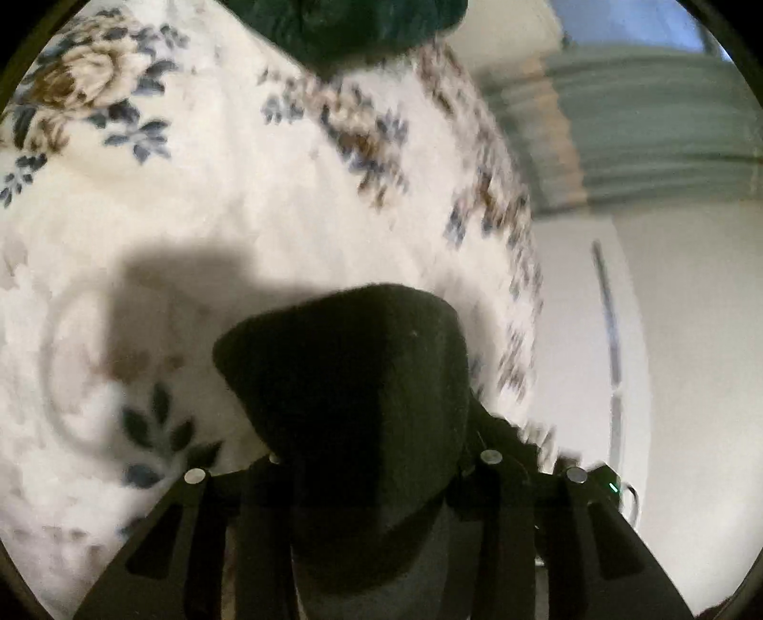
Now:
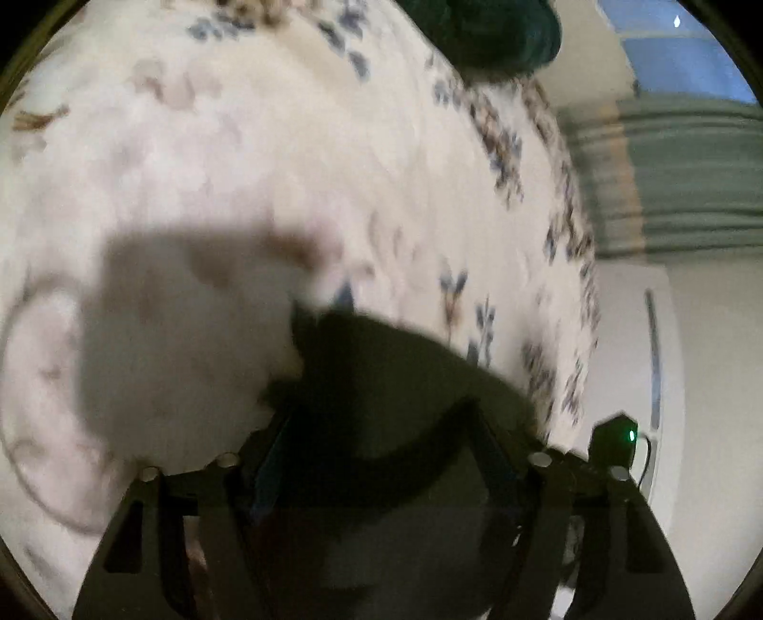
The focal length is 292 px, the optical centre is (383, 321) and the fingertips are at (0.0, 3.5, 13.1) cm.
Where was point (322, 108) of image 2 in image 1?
[103, 218]
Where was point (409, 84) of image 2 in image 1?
[224, 124]
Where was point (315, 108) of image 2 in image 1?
[97, 222]
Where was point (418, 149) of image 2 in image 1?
[229, 200]
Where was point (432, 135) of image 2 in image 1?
[253, 170]
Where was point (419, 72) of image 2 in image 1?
[244, 98]
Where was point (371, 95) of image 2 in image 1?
[162, 168]
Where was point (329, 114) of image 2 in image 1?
[110, 220]
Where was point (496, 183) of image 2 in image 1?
[359, 186]
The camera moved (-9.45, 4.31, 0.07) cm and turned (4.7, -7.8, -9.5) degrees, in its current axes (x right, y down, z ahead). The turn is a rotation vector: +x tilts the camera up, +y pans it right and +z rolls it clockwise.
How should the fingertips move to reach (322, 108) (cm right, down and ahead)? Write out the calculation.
Match in image 1: (103, 218)
Lens distortion: too large to triangulate
Estimated depth ~ 11.5 cm
Right of the camera ~ -3.0 cm
Down from the camera ~ -10.6 cm
From the fingertips = (right, down, depth) - fingertips = (-3.0, -10.6, 11.5) - (0.0, 3.5, 13.1) = (-3.0, -14.1, -1.6) cm
Between the fingers? no
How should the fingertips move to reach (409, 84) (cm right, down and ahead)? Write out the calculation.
Match in image 1: (224, 124)
Lens distortion: too large to triangulate
Estimated depth ~ 17.2 cm
Right of the camera ~ 2.1 cm
Down from the camera ~ -18.6 cm
From the fingertips = (right, down, depth) - fingertips = (2.1, -18.6, 17.2) - (0.0, 3.5, 13.1) = (2.1, -22.1, 4.1) cm
Between the fingers? no
